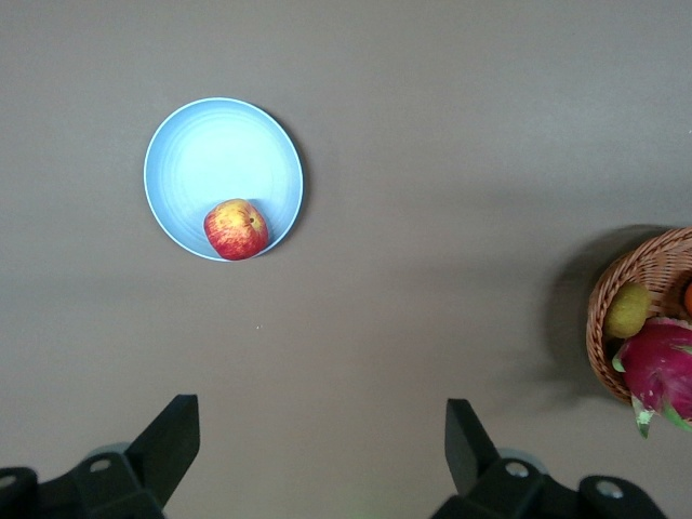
Input: In order to align with the blue plate @ (217, 150), should the arm translate left or right?
Output: left
Input: Distance, please: fingertips to the apple @ (236, 229). Measure in cm.
Output: 35.4
Input: vertical distance from gripper axis to the blue plate @ (217, 150) (tool frame)? Measure in cm. Positive means up.
Output: +17.3
Input: If the end effector travels 20 cm straight along where it's pointed, does it stop short of the blue plate @ (217, 150)? (Y/N)
Output: Y
